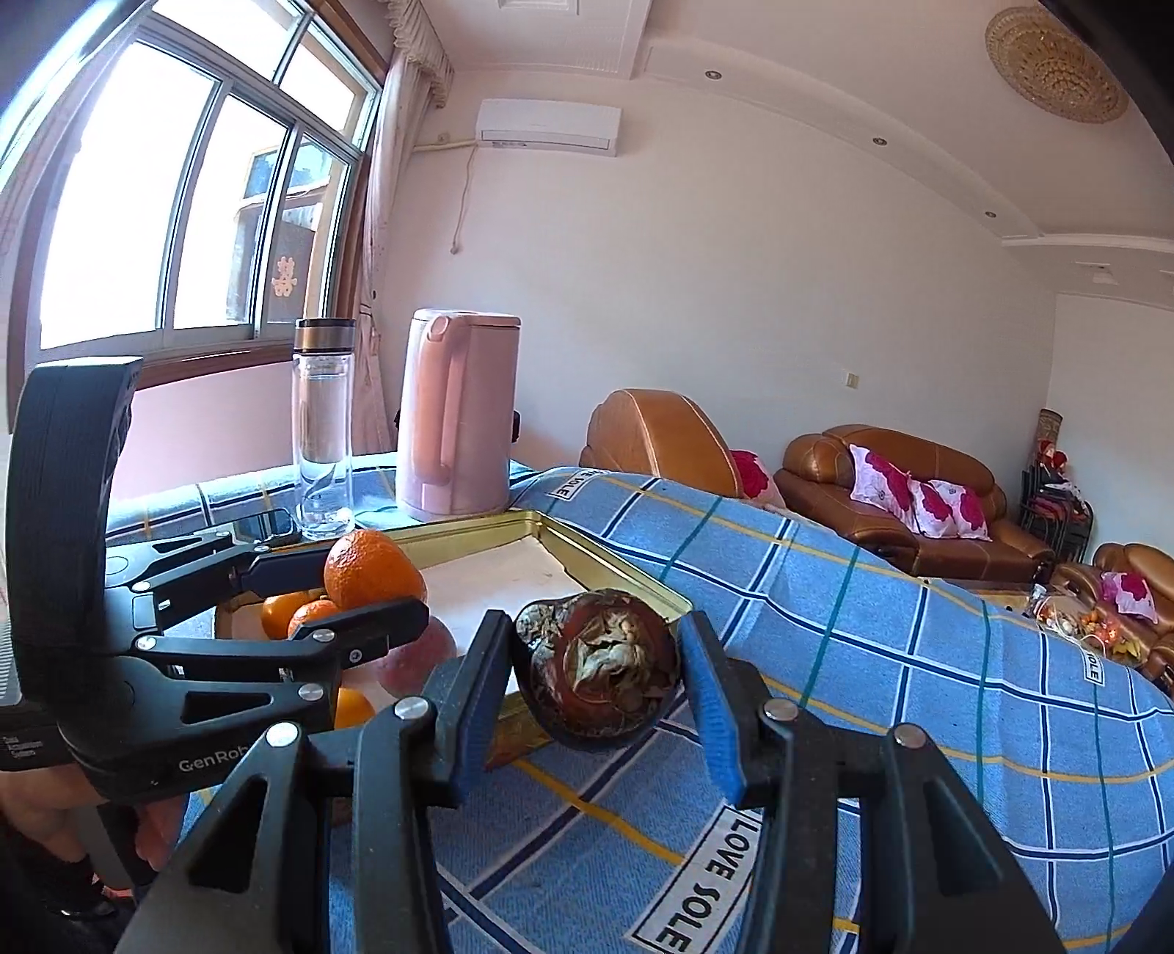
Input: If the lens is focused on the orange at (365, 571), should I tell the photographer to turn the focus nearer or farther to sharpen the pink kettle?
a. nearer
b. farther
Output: b.
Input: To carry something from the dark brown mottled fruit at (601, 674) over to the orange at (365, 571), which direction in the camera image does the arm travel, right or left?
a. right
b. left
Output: b.
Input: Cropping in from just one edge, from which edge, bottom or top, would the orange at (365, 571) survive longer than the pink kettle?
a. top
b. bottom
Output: a.
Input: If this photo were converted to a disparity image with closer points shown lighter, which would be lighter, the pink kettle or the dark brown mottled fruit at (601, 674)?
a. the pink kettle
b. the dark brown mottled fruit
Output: b.
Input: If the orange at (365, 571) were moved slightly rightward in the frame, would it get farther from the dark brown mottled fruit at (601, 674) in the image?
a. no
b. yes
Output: a.
